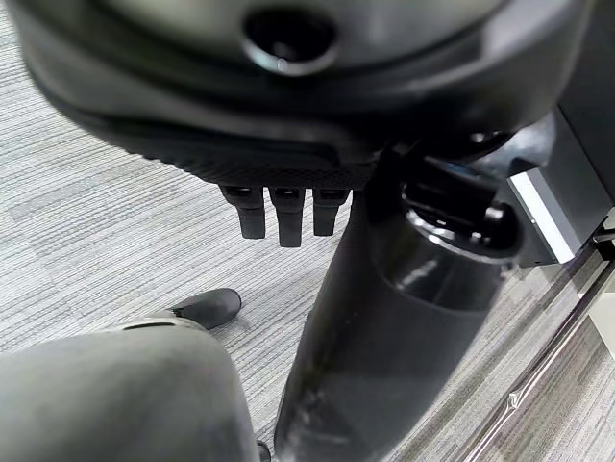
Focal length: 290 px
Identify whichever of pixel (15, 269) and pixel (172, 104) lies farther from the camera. pixel (15, 269)
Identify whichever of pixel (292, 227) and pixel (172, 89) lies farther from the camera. pixel (292, 227)
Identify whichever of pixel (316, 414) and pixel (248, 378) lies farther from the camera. pixel (248, 378)
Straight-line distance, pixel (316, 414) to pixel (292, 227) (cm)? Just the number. 11.9
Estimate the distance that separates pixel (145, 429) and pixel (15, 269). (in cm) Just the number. 60.7
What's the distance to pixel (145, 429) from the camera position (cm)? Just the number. 10.2
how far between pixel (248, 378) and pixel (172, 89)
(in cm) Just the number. 61.5
